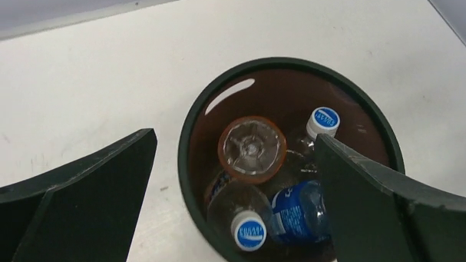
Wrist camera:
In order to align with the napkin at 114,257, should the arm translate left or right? not in this picture
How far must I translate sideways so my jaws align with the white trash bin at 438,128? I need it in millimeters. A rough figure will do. no white trash bin in view
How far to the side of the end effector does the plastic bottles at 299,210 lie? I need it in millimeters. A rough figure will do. right 62
